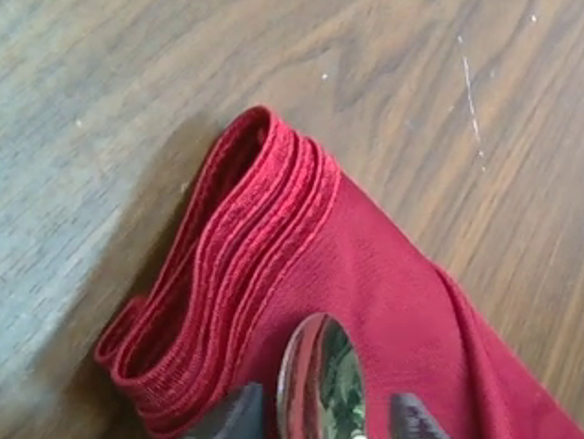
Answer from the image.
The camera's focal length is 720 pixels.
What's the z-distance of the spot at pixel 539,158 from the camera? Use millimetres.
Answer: 265
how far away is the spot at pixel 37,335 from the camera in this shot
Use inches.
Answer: 5.4
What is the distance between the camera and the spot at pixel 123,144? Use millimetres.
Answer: 153
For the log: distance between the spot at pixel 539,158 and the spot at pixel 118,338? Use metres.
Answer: 0.181
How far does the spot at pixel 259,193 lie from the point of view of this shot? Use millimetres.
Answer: 153
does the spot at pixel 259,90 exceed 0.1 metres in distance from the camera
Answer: yep
